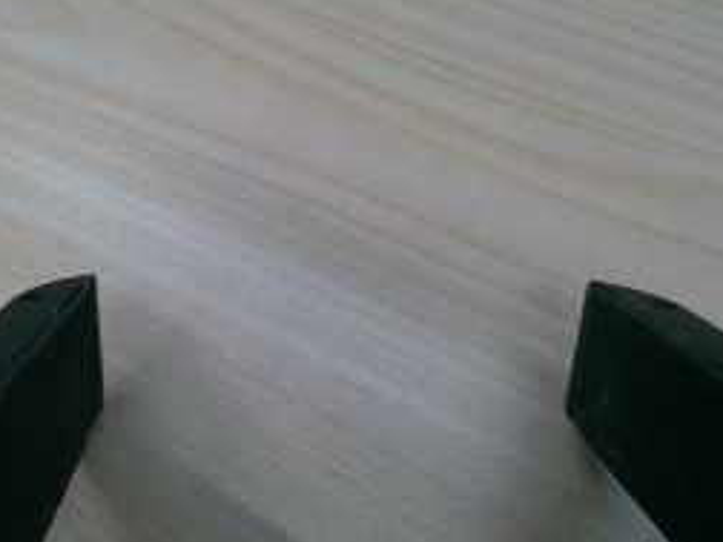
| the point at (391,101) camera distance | 14 cm |
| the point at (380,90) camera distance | 14 cm |
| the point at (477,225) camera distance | 12 cm |
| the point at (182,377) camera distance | 10 cm |
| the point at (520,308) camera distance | 12 cm |
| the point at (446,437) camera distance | 10 cm |
